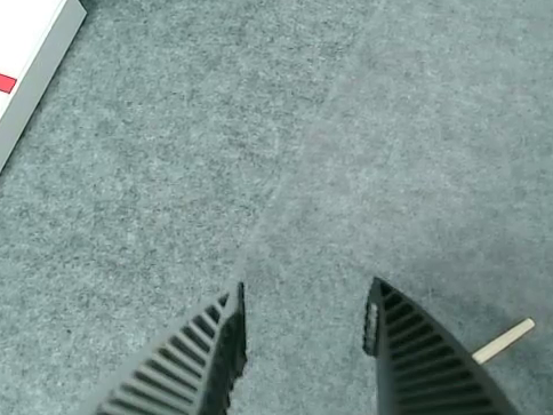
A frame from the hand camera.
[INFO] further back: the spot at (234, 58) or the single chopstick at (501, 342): The spot at (234, 58)
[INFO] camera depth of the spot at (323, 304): 270 mm
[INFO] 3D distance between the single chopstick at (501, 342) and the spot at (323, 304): 90 mm
